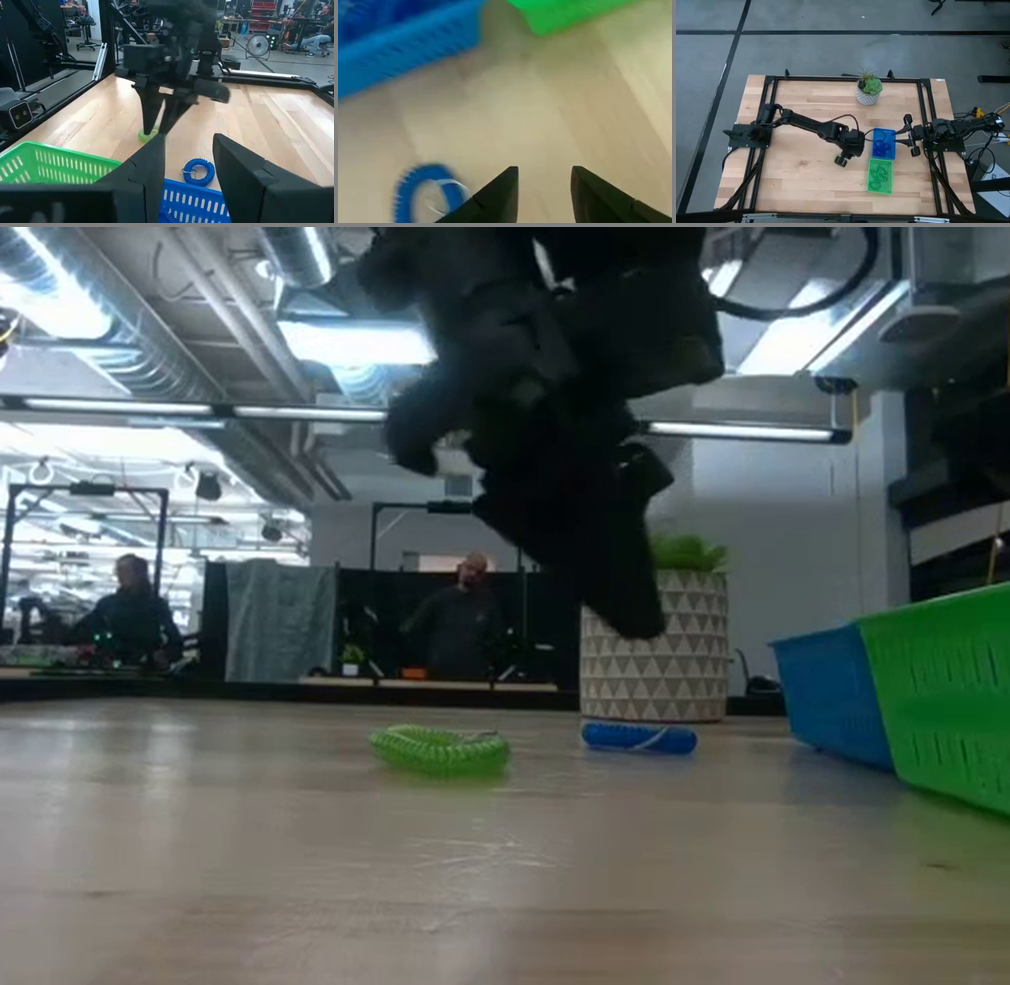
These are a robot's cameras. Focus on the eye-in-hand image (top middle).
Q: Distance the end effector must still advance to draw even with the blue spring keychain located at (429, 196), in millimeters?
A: Looks like 43 millimeters.
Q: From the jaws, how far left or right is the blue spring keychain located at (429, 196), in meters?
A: From here, 0.070 meters to the left.
